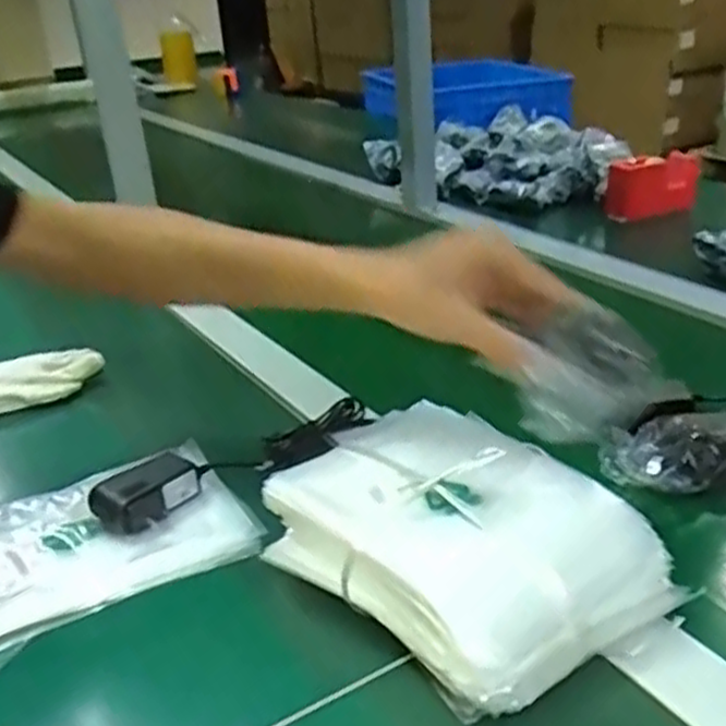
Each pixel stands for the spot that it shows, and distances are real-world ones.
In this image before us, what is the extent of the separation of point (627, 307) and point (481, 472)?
402mm

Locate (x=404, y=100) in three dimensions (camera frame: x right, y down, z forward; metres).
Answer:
(0.066, -0.413, 1.350)

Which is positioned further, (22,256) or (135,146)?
(135,146)

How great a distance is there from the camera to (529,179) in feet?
4.388

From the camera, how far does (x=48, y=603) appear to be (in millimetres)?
554

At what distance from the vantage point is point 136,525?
60.6 cm

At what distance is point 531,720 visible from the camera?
44.2 cm

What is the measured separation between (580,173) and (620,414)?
869 millimetres

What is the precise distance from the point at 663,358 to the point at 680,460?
0.886 feet

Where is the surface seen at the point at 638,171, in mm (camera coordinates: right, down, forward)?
(401, -279, 1237)

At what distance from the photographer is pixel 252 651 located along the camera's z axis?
54.7 cm

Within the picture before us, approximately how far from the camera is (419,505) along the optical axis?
519 mm

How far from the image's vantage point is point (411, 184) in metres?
1.361

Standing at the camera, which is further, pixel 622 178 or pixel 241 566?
pixel 622 178

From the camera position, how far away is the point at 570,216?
1.371 m

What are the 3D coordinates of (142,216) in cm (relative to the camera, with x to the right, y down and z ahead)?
(-16.6, -11.0, 64.9)

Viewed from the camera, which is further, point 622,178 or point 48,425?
point 622,178

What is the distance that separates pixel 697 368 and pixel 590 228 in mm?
557

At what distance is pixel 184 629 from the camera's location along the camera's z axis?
548mm

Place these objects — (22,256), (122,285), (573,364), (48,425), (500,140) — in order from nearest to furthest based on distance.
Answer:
(573,364) < (22,256) < (122,285) < (48,425) < (500,140)

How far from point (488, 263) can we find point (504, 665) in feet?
0.813

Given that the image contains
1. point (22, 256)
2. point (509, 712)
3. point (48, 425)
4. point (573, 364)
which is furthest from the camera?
point (48, 425)

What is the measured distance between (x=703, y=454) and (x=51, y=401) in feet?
1.934
